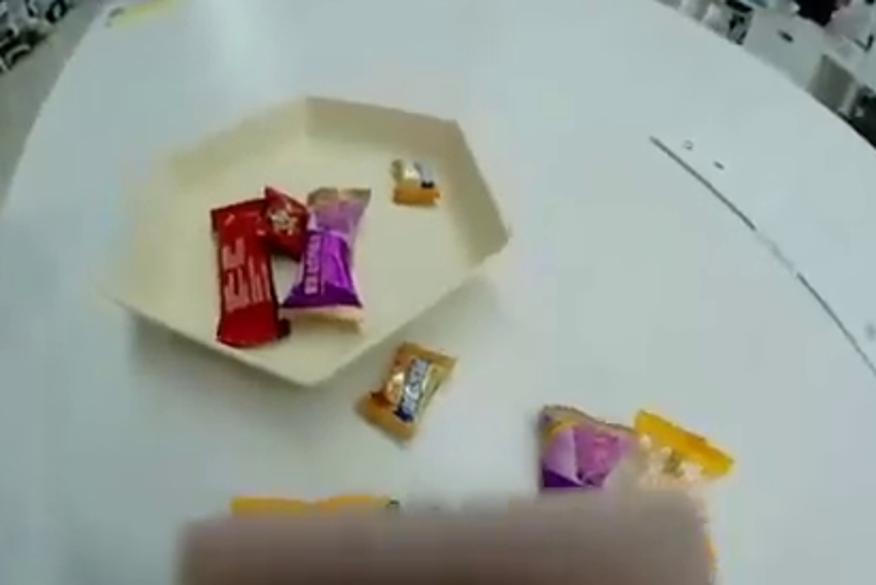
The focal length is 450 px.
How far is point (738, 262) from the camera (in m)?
0.267
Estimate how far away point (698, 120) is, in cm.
39.2
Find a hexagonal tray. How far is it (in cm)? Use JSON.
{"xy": [305, 145], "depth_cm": 28.8}
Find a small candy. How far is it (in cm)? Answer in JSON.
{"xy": [394, 407], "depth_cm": 18.5}
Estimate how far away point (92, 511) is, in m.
0.142
